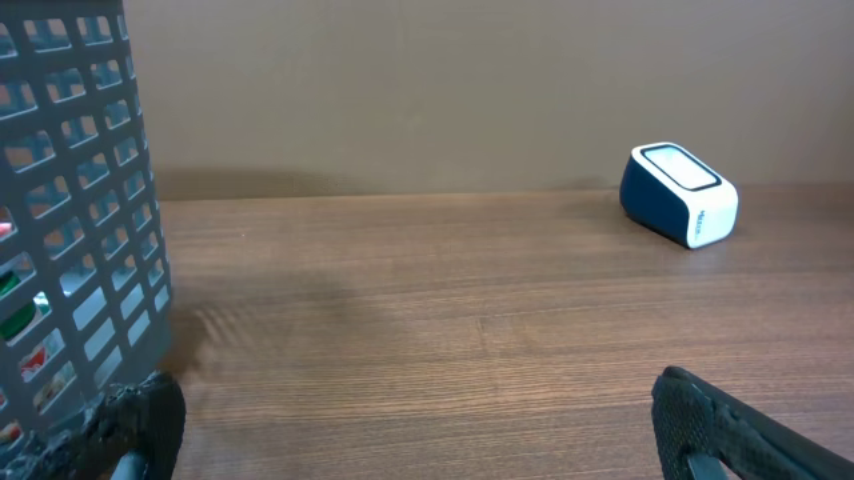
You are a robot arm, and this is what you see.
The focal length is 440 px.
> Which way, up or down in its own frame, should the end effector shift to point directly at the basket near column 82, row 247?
The gripper should go down.
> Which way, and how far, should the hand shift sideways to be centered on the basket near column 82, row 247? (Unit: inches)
Roughly 7.4 inches left for the basket near column 82, row 247.
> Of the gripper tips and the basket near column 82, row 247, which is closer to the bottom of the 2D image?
The gripper tips are nearer the bottom of the 2D image than the basket near column 82, row 247.
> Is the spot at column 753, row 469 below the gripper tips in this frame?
Yes.
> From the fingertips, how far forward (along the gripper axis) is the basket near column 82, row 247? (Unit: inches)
The basket near column 82, row 247: 5.4 inches.
